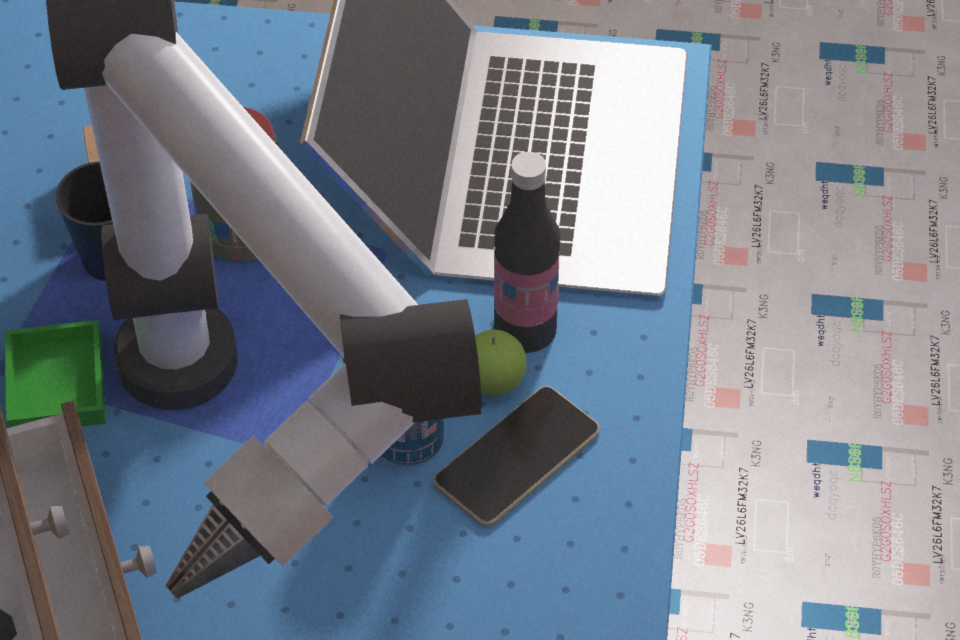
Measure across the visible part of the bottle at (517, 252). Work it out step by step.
True size ≈ 5.9 cm
Opposite edges: (494, 252), (559, 252)
Apparent size = 559 − 494 = 65 px
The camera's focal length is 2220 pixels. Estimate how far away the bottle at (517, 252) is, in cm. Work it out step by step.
Distance = focal length × true size ÷ apparent size = 2220 × 5.9 ÷ 65 = 201.5 cm
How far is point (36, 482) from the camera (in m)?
1.992
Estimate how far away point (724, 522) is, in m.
2.892
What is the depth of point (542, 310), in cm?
206.2
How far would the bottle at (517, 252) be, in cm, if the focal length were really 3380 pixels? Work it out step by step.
Distance = focal length × true size ÷ apparent size = 3380 × 5.9 ÷ 65 = 306.8 cm
